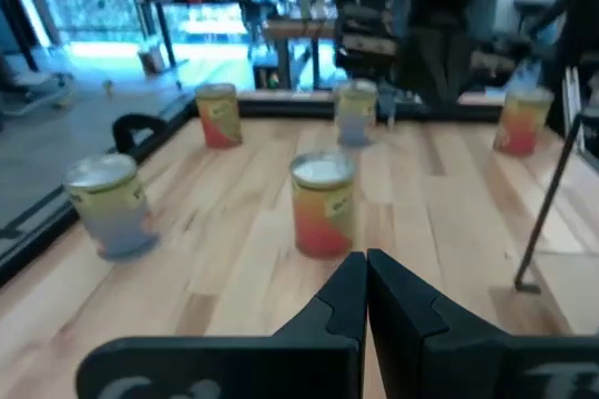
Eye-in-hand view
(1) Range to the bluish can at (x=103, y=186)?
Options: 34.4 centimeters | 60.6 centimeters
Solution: 34.4 centimeters
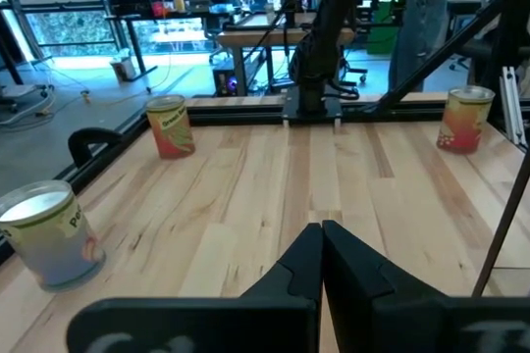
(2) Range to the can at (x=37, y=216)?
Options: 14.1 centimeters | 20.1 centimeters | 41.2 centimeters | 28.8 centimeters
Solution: 28.8 centimeters
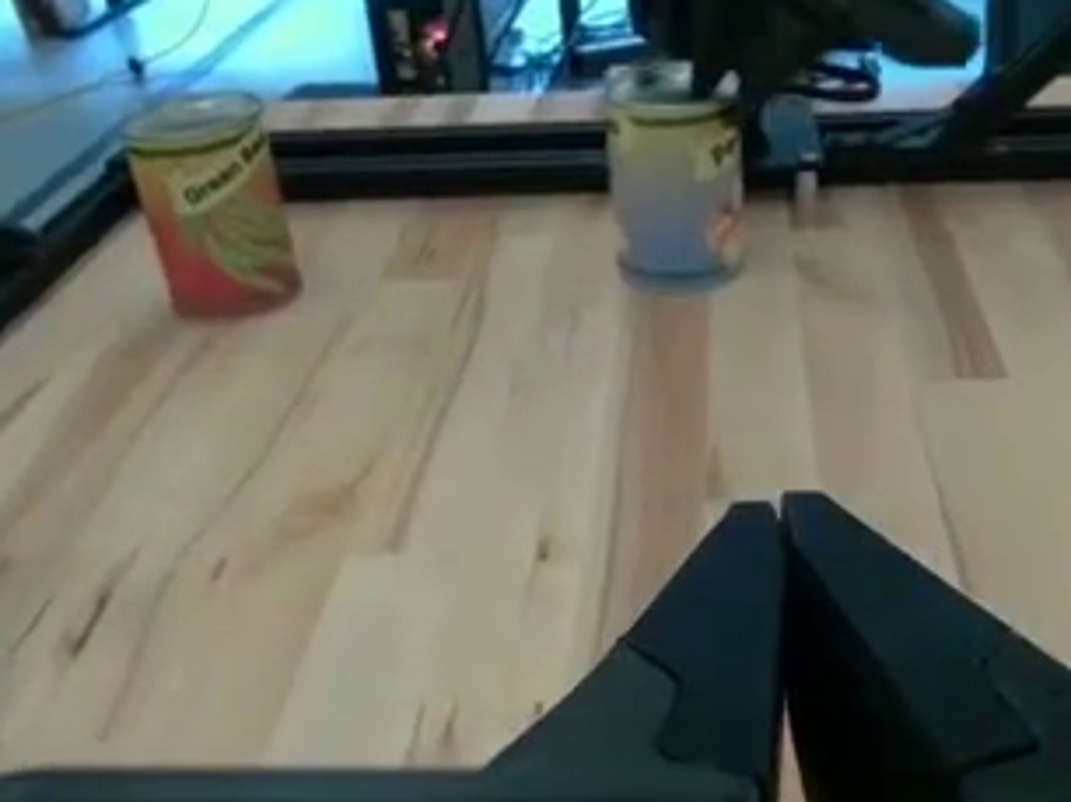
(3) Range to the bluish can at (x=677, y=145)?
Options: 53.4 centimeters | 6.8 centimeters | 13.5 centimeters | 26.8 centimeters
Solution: 53.4 centimeters
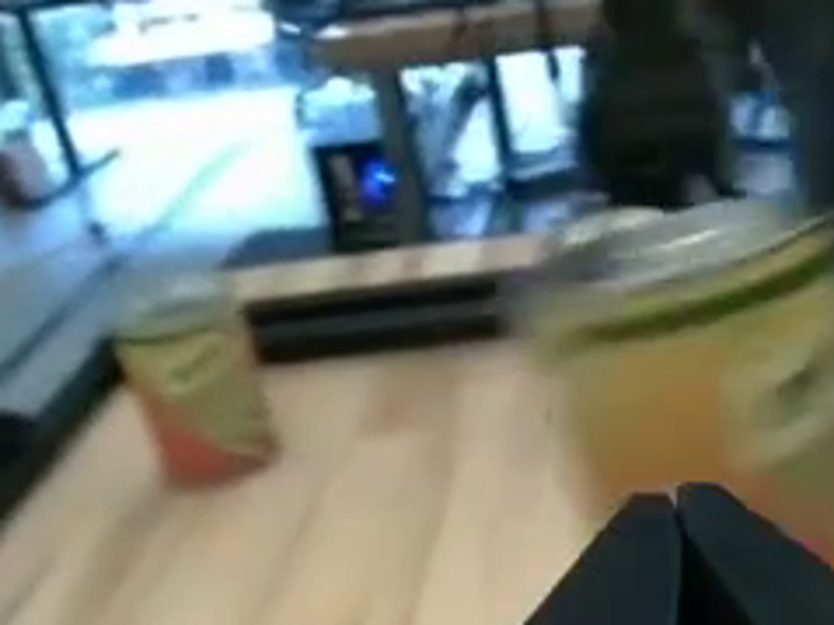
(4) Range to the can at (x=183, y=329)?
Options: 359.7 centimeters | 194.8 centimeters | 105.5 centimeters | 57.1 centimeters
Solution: 57.1 centimeters
